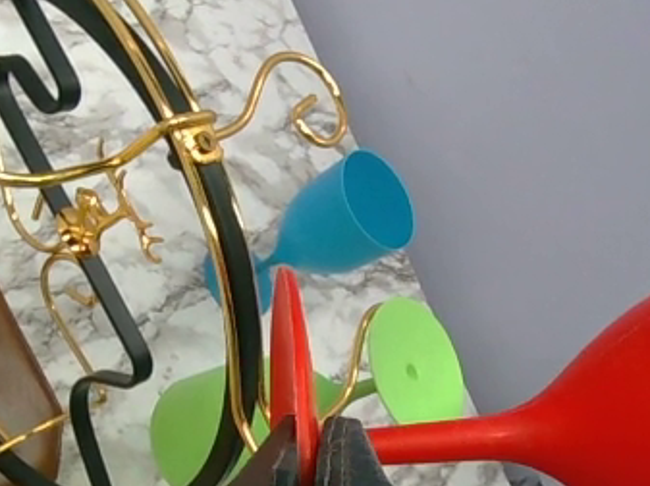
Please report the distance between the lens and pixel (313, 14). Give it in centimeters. Roughly 97.3 centimeters.
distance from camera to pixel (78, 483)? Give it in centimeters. The depth is 48.4 centimeters.
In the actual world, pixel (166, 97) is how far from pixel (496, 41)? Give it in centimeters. My estimate is 63.2 centimeters.
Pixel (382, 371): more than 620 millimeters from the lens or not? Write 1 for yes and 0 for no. 0
